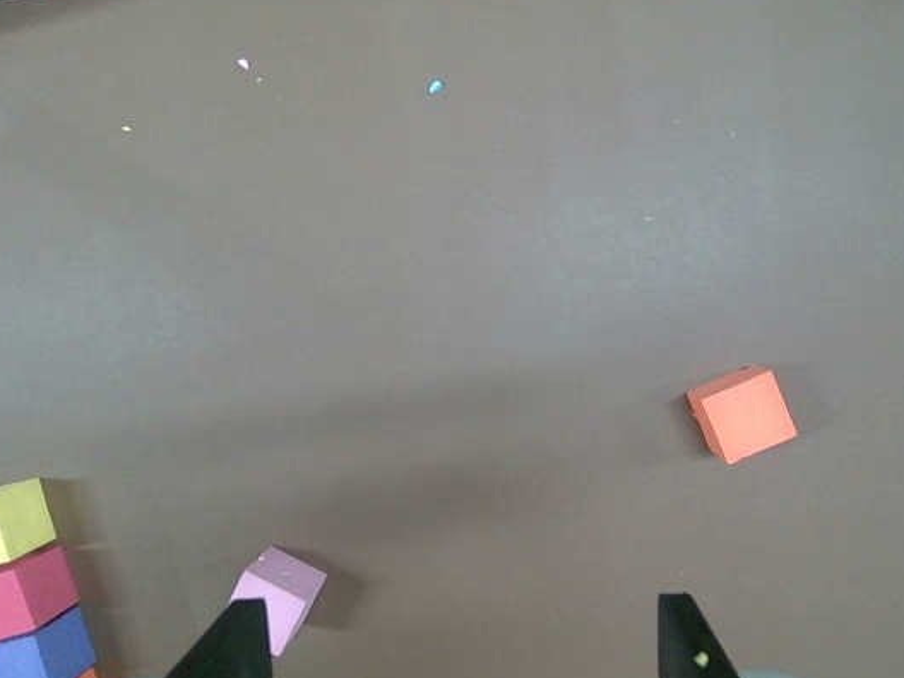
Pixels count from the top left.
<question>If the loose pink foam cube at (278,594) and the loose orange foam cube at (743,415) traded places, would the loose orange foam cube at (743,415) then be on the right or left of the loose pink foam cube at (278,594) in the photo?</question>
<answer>left</answer>
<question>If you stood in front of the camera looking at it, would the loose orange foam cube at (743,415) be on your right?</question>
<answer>no</answer>
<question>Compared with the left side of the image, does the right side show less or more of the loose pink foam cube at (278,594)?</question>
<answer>less</answer>
